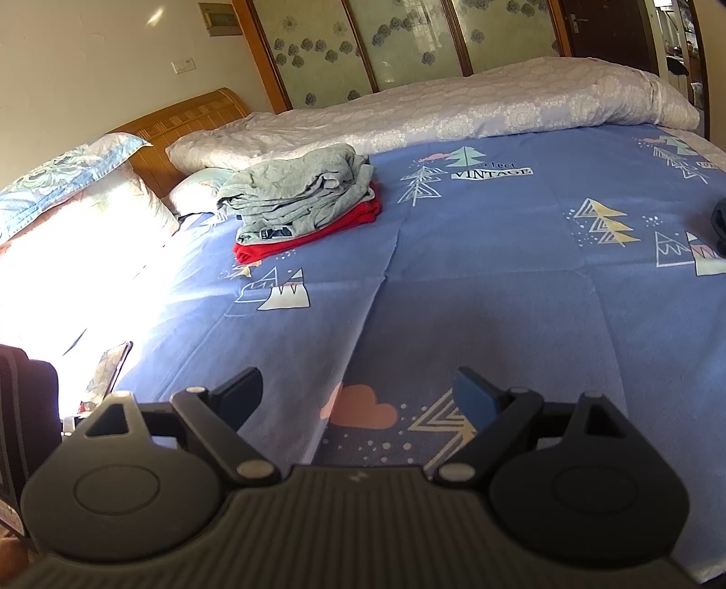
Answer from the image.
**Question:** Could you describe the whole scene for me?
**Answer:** A gripper with two dark fingers is held over a bed covered with a blue sheet printed with trees, mountains and a pink heart. Folded grey and red clothes sit near the pillows, and a pale patterned quilt is bunched along the far side. Behind the bed are a wooden headboard, sliding doors with a leafy pattern and a dark door.

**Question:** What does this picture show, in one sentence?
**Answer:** It shows a bedroom seen from behind a dark gripper, with folded clothes and a bunched-up quilt on a blue patterned bed sheet.

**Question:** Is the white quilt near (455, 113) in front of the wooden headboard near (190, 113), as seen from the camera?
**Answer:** yes

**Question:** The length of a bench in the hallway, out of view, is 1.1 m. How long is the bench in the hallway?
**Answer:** The bench in the hallway is 1.1 m long.

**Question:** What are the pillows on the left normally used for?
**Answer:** They are normally used to support the head while sleeping or resting.

